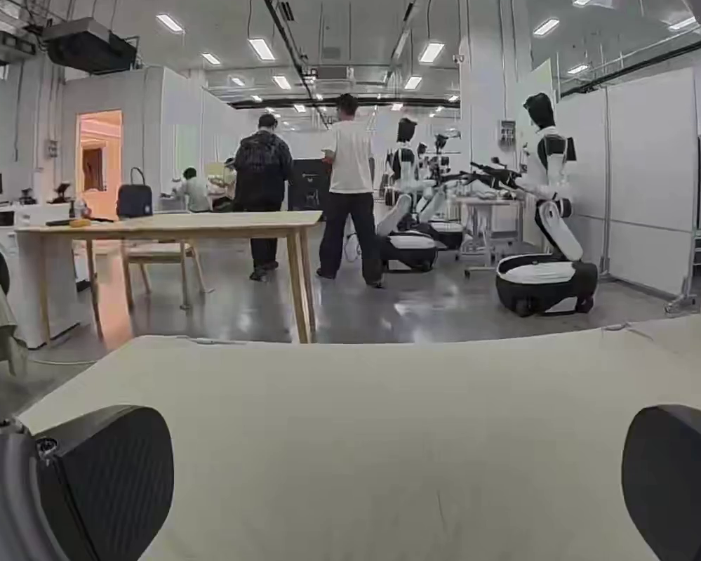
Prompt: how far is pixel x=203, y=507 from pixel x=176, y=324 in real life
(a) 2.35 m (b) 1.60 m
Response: (a) 2.35 m

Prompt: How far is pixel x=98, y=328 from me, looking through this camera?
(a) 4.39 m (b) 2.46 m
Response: (b) 2.46 m

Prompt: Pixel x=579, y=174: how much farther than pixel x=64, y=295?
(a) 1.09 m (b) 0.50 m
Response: (a) 1.09 m

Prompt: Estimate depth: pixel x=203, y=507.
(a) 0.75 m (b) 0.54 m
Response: (b) 0.54 m

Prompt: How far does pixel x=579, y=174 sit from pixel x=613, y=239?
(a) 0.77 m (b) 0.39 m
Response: (a) 0.77 m

